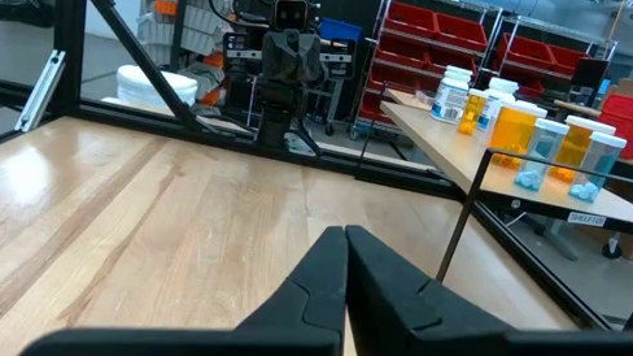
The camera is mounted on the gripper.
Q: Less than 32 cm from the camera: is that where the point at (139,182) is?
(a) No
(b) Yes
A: (a) No
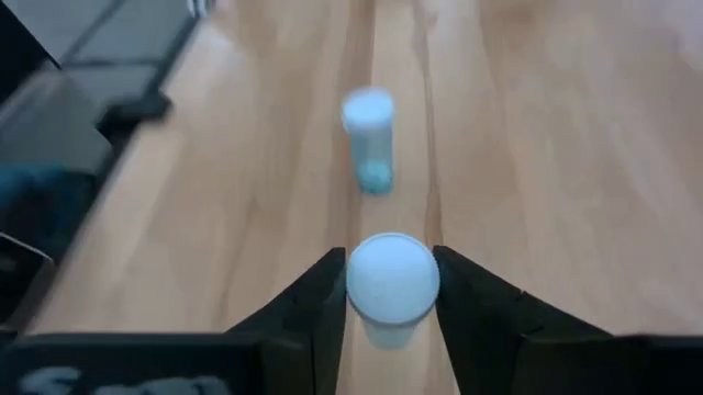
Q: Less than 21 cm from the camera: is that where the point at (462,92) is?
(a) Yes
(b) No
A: (b) No
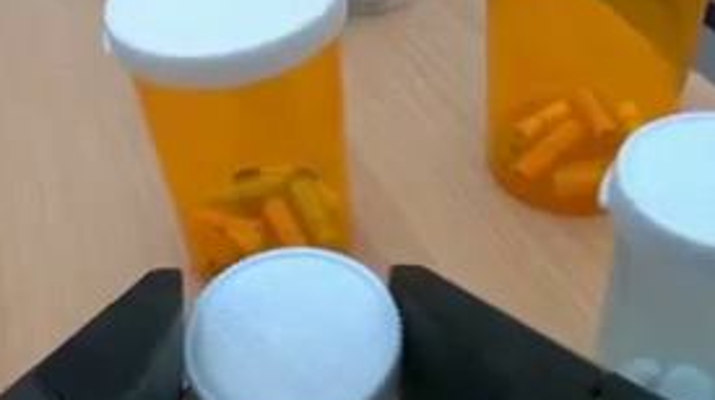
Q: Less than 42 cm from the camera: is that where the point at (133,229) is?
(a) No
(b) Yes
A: (b) Yes
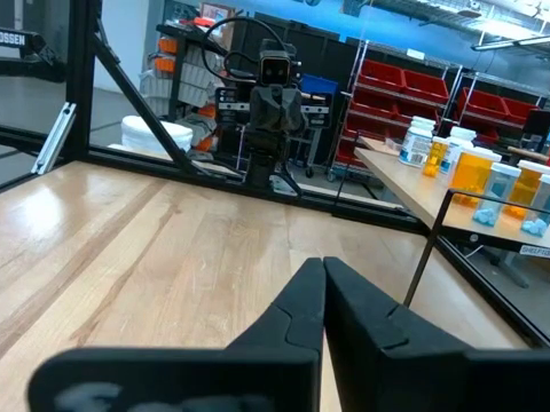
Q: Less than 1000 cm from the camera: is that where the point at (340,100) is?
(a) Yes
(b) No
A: (a) Yes
